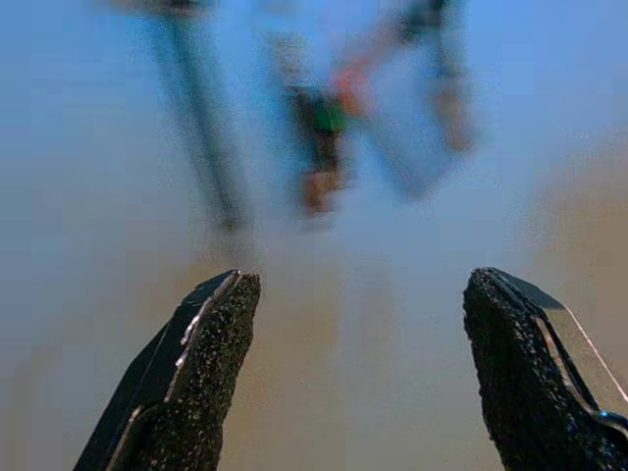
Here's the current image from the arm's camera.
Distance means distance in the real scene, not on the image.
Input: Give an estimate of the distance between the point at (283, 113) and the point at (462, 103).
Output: Approximately 4.2 inches
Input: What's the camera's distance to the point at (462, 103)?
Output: Approximately 8.9 inches
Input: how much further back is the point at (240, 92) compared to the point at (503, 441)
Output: Approximately 3.9 inches
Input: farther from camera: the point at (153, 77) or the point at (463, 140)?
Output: The point at (463, 140)
